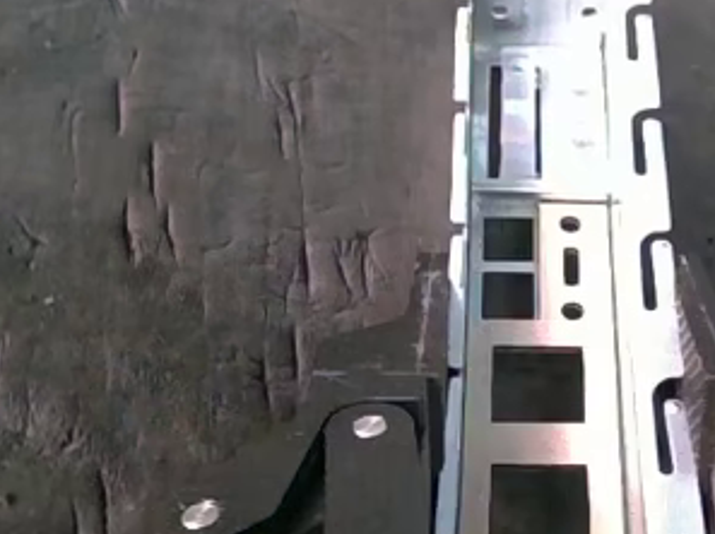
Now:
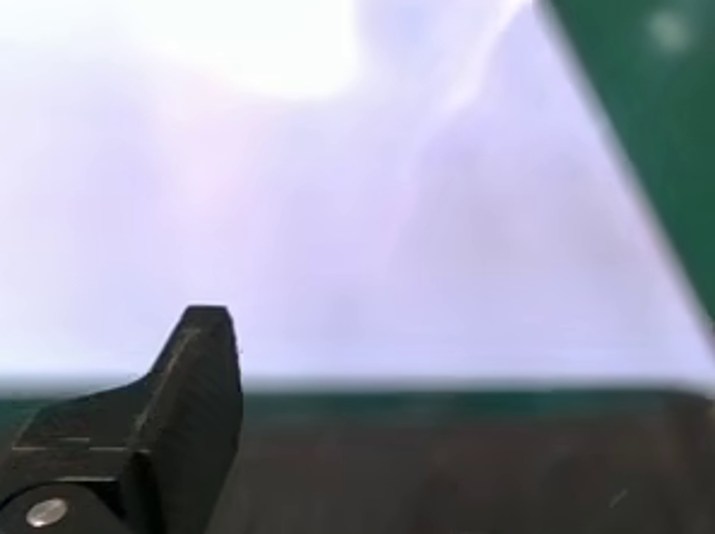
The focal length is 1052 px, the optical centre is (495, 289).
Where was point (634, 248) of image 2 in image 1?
out of view
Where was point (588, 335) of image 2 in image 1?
out of view
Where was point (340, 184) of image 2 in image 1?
out of view
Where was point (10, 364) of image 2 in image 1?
out of view
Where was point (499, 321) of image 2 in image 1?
out of view
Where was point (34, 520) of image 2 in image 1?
on the gripper
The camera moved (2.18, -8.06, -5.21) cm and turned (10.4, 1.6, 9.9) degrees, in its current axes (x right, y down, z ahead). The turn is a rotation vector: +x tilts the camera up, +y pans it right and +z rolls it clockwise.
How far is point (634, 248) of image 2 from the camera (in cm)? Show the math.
In image 1: out of view, so can't triangulate
Depth by eye ~ 58.7 cm
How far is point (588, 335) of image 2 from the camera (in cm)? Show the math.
In image 1: out of view, so can't triangulate
Depth by eye ~ 52.9 cm
